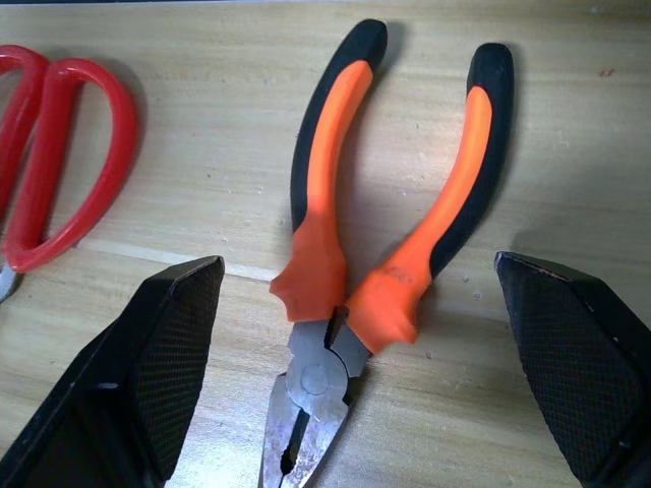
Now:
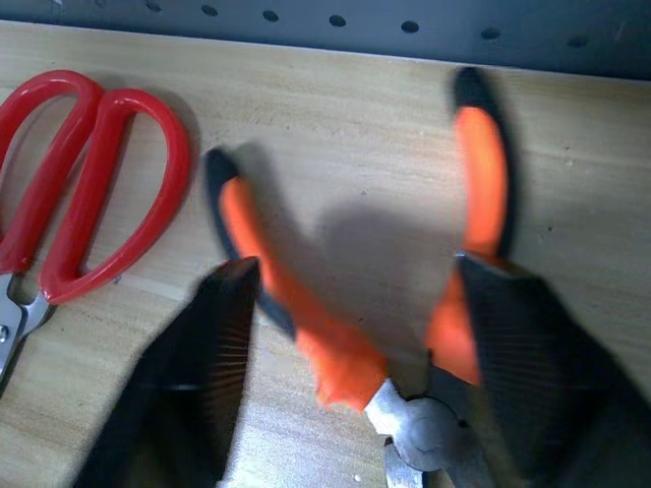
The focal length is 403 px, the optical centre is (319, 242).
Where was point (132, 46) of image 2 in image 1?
[72, 17]
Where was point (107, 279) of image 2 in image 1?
[65, 245]
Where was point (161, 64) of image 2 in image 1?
[101, 32]
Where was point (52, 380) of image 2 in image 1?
[25, 343]
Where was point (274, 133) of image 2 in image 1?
[210, 88]
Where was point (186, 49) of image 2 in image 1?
[123, 14]
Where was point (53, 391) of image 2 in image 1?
[27, 353]
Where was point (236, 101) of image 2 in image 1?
[173, 60]
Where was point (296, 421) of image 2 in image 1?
[244, 359]
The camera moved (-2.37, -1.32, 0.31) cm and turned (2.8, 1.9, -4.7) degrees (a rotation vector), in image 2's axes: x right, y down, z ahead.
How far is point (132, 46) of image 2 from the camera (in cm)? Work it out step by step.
Same point in image 1: (72, 17)
Lens distortion: small
Without the rotation = (72, 17) rotated by (-2.8, -1.9, 4.7) degrees = (79, 18)
Shift in x = 79 - 132 = -53 px
Pixels from centre = 79 - 319 = -240 px
Depth = (focal length · move right - pixels from centre · move ahead) / shift = (403 · (-2.37) - (-240) · 0.31) / (-53) = (-955.11 - (-74.4)) / (-53) = -880.71 / (-53) = 16.6 cm
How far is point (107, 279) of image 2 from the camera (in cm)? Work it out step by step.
Same point in image 1: (65, 245)
Lens distortion: small
Without the rotation = (65, 245) rotated by (-2.8, -1.9, 4.7) degrees = (46, 243)
Shift in x = 46 - 107 = -61 px
Pixels from centre = 46 - 319 = -273 px
Depth = (focal length · move right - pixels from centre · move ahead) / shift = (403 · (-2.37) - (-273) · 0.31) / (-61) = (-955.11 - (-84.63)) / (-61) = -870.48 / (-61) = 14.3 cm
